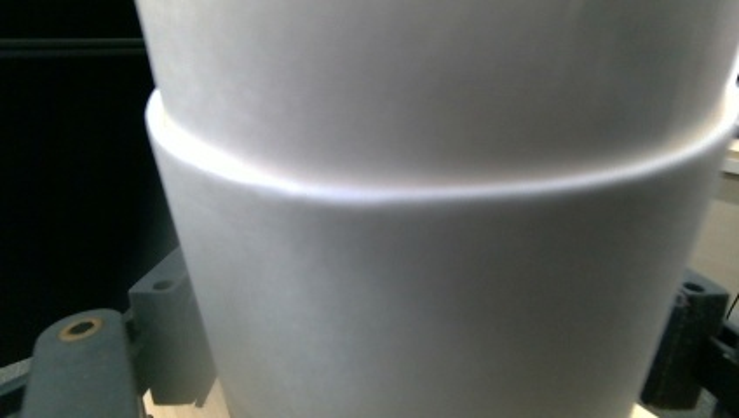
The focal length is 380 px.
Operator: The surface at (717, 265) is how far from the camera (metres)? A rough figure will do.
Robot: 1.29 m.
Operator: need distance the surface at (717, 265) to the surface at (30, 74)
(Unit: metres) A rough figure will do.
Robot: 2.06 m.
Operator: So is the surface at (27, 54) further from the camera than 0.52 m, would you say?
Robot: Yes.
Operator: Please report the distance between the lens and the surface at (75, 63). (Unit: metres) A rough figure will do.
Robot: 0.88 m.
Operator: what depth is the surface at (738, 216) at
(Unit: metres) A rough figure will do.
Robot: 1.22 m.
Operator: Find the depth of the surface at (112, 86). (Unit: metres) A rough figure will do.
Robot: 0.93 m.
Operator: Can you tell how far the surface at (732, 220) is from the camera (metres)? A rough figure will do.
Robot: 1.23 m.
